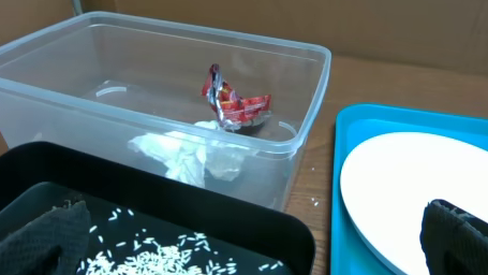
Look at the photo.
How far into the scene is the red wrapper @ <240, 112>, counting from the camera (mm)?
343 millimeters from the camera.

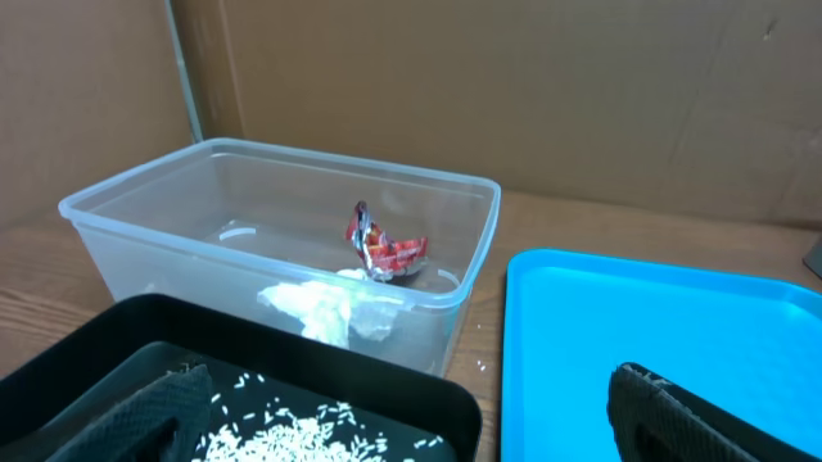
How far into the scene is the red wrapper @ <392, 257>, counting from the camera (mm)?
345 millimeters from the camera.

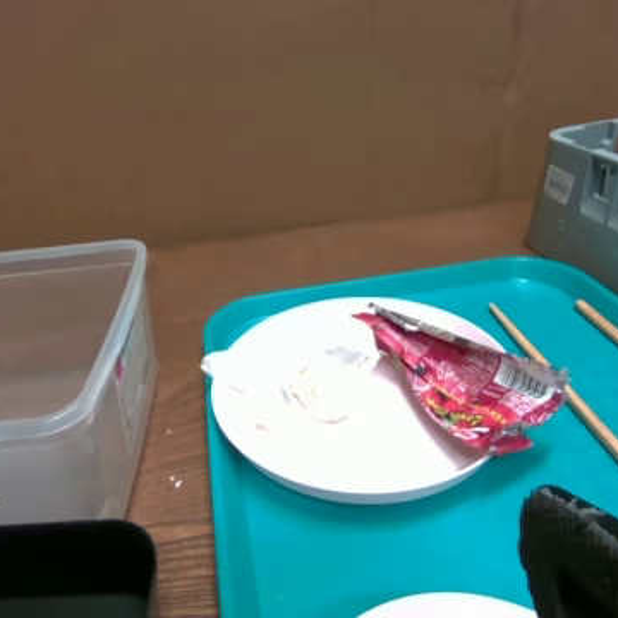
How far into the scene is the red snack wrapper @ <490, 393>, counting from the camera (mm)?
307 millimeters from the camera.

